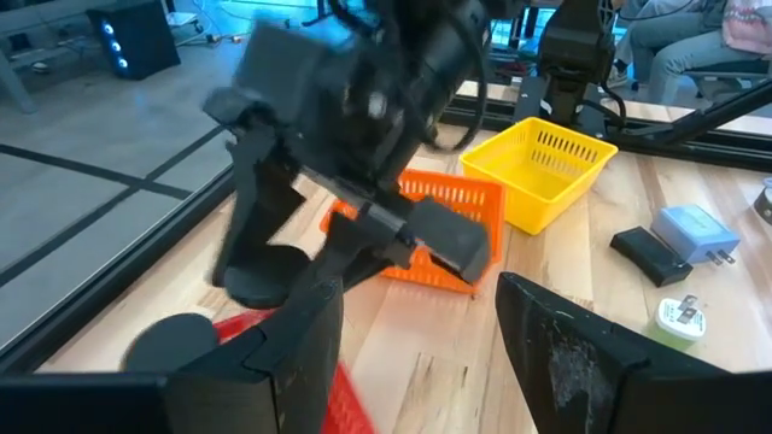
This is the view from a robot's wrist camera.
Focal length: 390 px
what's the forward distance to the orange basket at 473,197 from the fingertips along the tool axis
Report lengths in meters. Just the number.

0.282

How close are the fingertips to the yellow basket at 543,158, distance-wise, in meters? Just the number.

0.444

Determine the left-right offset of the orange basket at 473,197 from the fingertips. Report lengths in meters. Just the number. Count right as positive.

+0.074

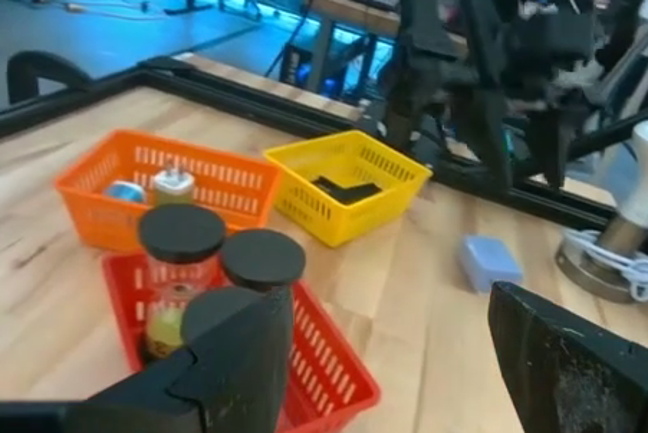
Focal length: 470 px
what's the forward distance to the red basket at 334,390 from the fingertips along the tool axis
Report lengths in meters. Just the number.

0.126

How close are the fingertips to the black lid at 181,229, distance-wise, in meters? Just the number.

0.174

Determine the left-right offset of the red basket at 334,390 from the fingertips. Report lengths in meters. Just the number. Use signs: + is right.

-0.023

